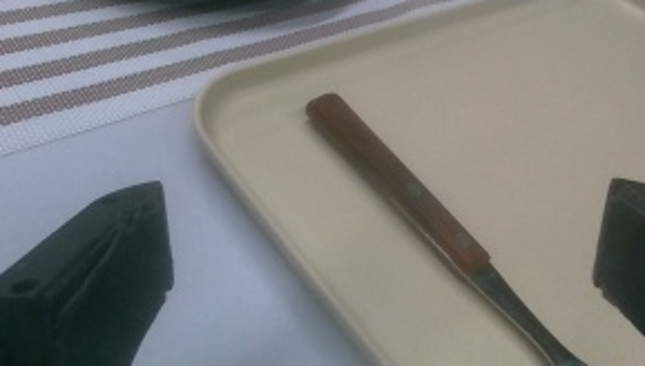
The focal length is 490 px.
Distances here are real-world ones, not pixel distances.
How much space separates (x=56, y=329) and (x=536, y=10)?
1.195ft

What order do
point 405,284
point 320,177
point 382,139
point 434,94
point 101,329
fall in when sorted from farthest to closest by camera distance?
point 434,94 → point 382,139 → point 320,177 → point 405,284 → point 101,329

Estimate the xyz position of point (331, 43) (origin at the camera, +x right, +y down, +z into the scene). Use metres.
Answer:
(0.005, -0.071, 0.246)

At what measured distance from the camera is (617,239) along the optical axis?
85 mm

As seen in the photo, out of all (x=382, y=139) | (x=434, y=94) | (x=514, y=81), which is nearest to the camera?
(x=382, y=139)

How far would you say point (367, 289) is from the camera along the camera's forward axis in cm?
16.8

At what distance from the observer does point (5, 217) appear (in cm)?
16.4

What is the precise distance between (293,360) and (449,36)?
0.714ft

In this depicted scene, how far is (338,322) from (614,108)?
8.66 inches

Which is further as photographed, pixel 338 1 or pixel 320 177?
pixel 338 1

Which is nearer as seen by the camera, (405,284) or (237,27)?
(405,284)

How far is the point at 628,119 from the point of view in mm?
270

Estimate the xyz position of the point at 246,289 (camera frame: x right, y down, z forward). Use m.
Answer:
(-0.025, 0.035, 0.163)

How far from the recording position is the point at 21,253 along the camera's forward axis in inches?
6.15

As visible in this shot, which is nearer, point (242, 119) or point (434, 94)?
point (242, 119)

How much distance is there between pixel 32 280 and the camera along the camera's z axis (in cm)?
6.1

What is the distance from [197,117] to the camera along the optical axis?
7.50 inches

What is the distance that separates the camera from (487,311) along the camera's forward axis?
0.170 meters

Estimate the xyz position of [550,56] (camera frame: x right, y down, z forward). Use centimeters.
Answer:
(14.4, -8.0, 29.9)

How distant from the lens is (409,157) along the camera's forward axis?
215mm

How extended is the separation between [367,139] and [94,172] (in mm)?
106

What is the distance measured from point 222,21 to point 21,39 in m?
0.095

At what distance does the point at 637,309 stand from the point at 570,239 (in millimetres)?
130
